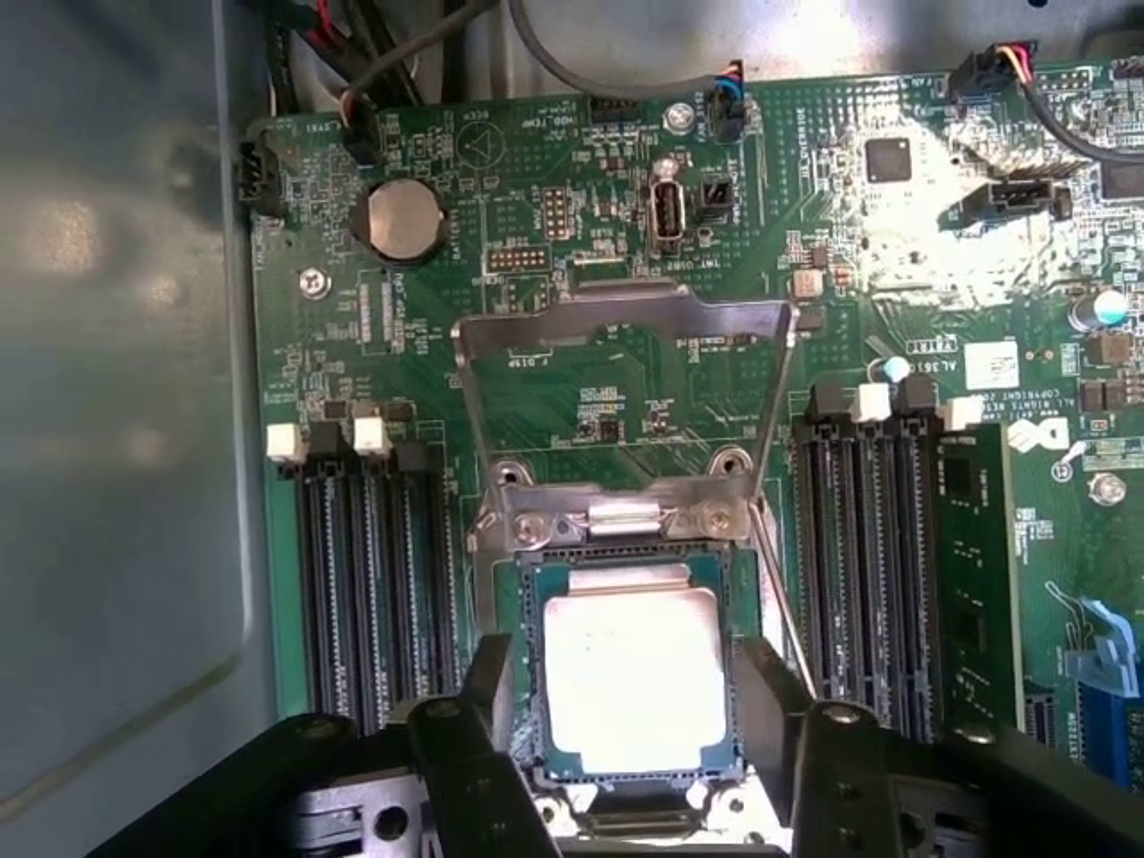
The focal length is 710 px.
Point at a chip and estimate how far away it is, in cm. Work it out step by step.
Pixel: (887, 152)
Opposite edges: (866, 160), (910, 160)
Apparent size = 910 - 866 = 44 px
Actual size: about 1.1 cm
Distance from the camera = focal length * actual size / apparent size = 710 * 1.1 / 44 = 17.8 cm
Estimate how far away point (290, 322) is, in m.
0.180
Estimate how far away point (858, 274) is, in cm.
17.6
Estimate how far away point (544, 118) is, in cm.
17.9
